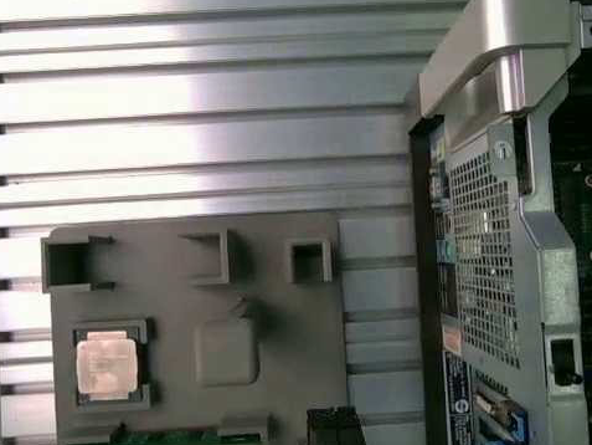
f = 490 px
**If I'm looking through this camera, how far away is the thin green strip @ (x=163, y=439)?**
approximately 13.7 inches

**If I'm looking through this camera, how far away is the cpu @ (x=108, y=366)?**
approximately 13.8 inches

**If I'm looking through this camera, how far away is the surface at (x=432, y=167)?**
approximately 14.2 inches

